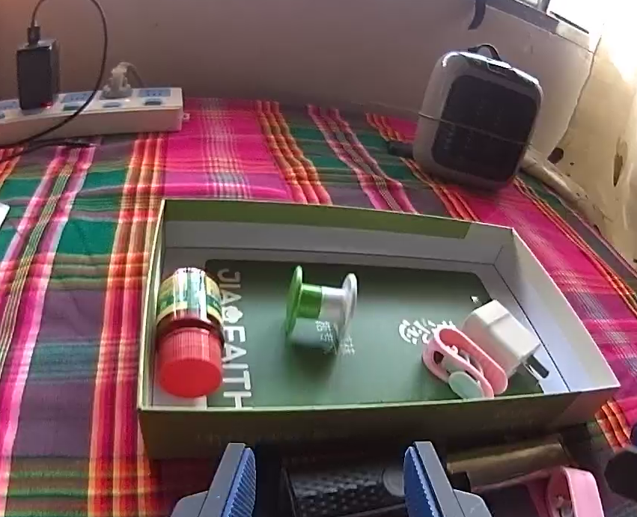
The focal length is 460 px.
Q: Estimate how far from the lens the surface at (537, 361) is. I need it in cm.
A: 24.2 cm
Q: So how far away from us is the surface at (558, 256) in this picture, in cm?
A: 39.0 cm
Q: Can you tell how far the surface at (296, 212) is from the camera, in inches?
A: 11.0 in
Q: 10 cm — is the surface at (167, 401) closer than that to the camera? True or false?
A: false
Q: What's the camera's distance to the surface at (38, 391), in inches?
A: 7.0 in
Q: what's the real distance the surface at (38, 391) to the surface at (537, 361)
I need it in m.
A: 0.265 m
